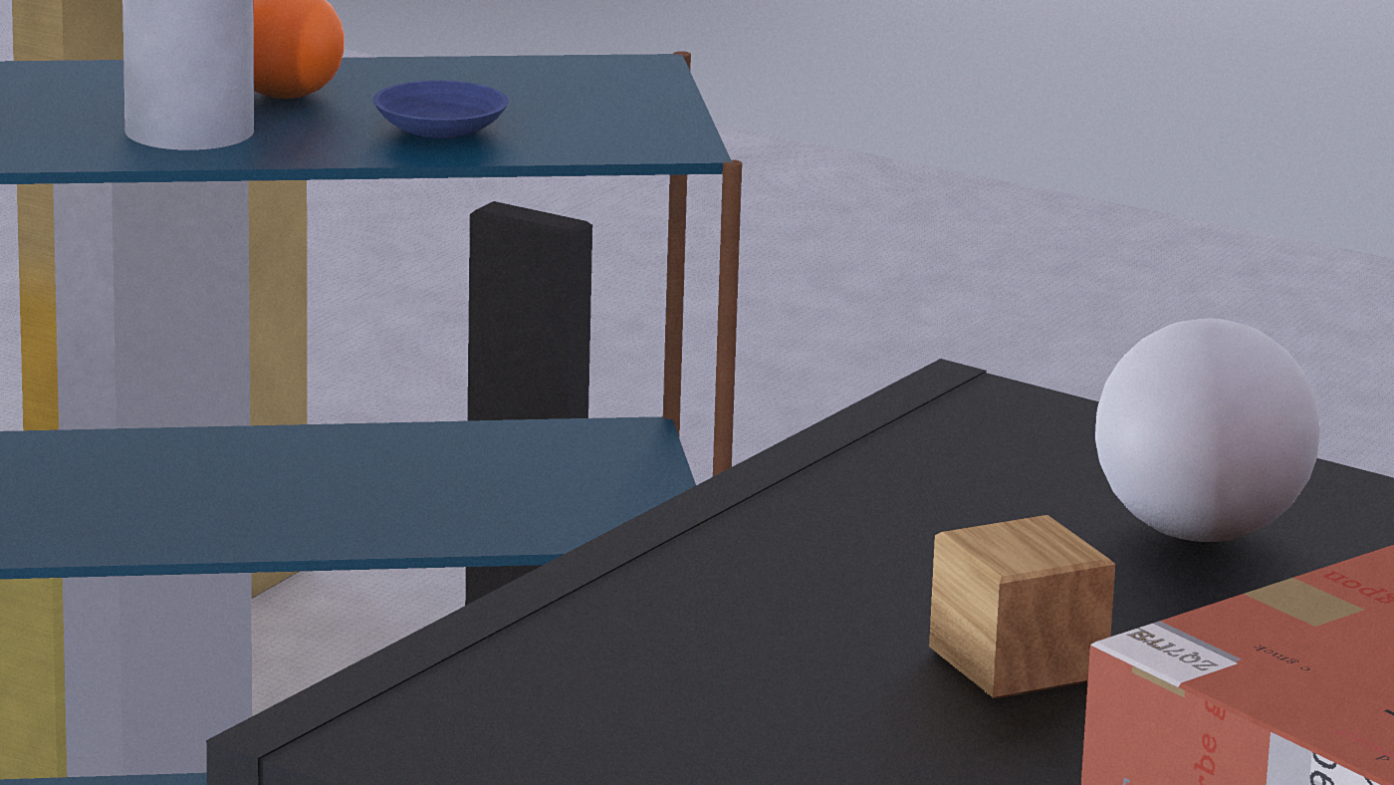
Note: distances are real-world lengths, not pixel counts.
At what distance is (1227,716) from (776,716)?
15.6cm

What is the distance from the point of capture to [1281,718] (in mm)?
893

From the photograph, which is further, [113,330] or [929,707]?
[113,330]

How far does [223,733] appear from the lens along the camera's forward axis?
3.306ft

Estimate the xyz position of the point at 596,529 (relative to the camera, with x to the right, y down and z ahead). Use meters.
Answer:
(-0.062, 0.084, 2.728)

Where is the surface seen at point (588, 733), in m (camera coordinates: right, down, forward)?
(-0.025, 0.078, 1.015)

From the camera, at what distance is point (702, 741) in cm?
101.2

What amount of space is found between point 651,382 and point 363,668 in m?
4.050

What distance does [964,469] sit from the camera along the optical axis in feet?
3.851

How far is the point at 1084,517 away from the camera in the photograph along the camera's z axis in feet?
3.757

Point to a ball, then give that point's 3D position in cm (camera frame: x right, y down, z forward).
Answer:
[1207, 430], at (12.6, 0.9, 109.9)

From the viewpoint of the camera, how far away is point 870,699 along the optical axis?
1036 millimetres

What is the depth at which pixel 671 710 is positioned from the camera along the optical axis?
3.371 feet

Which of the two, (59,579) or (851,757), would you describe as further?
(59,579)

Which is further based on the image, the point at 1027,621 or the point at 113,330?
the point at 113,330

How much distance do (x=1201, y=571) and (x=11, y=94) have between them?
1693 millimetres

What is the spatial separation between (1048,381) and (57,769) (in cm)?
163.0

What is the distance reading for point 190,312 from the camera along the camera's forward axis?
3577 millimetres
